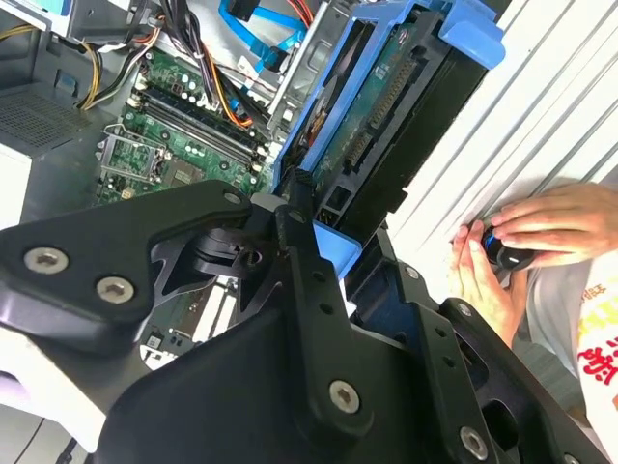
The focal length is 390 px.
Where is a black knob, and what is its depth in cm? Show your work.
Pixel: (507, 258)
Opposite edges: (482, 239), (527, 265)
Apparent span = √((527 - 482)² + (265 - 239)²) = 52 px
Actual span ≈ 6.2 cm
Depth = focal length · actual span / apparent span = 390 · 6.2 / 52 = 46.5 cm
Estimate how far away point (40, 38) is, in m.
0.405
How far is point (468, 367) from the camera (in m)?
0.105
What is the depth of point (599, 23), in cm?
39.2
